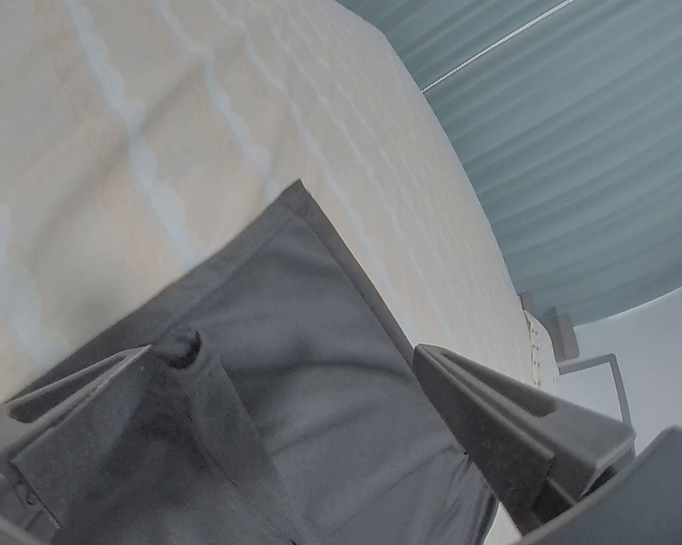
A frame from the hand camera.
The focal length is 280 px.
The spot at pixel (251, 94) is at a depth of 18.3 centimeters.
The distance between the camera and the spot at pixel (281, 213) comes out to 17.7 centimeters.
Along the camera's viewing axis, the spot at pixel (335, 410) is 17.6 centimeters out.
